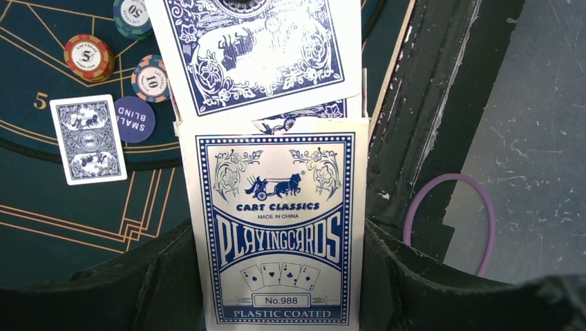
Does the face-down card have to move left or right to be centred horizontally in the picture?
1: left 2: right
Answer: 2
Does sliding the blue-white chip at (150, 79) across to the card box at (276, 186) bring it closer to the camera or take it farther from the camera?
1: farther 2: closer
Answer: 2
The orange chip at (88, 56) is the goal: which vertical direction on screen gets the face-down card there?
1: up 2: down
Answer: 1
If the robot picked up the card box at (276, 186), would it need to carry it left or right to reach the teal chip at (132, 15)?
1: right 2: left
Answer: 2
